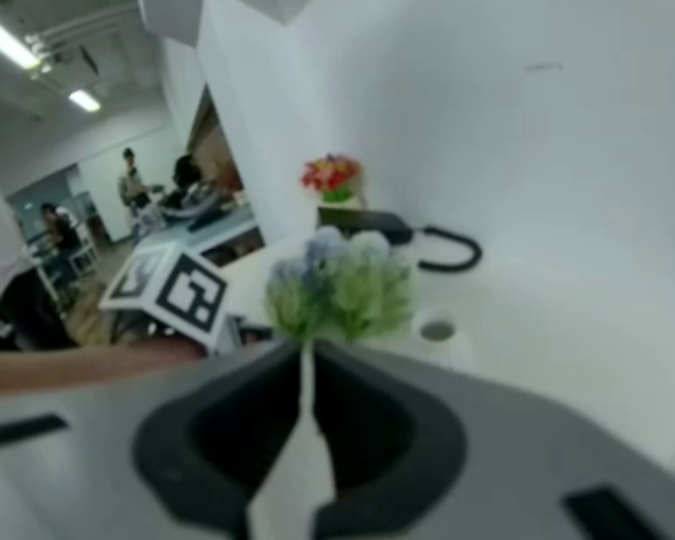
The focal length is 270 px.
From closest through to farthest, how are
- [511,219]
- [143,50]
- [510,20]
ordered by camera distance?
[510,20], [511,219], [143,50]

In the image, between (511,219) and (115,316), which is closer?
(115,316)

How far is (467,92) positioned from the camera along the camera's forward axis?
1.052ft

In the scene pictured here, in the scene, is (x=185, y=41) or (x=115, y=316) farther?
(x=185, y=41)

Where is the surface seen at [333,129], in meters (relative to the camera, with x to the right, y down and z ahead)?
(-0.002, -0.364, 0.629)

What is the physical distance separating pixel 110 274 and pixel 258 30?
4133 millimetres

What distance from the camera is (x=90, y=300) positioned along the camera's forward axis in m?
2.519

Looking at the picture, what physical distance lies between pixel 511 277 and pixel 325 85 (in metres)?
0.581

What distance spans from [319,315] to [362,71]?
0.474m

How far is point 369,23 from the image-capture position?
35.9 cm

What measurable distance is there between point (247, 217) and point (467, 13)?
1078mm

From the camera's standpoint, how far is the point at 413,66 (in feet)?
1.173

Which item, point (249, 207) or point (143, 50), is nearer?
point (249, 207)

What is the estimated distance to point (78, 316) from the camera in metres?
2.250

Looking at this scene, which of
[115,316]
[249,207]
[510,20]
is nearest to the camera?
[115,316]

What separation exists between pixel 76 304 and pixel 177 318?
4.011 metres

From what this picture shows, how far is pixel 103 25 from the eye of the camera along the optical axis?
4.505 ft

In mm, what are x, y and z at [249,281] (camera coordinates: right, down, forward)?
(-196, 30, 578)

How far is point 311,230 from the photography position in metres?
0.730

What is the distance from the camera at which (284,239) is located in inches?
28.29

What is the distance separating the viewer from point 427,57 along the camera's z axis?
0.330 metres

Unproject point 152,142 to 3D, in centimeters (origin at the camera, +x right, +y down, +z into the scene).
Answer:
(-383.4, -253.8, 423.2)

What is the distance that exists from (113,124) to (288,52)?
5942 millimetres
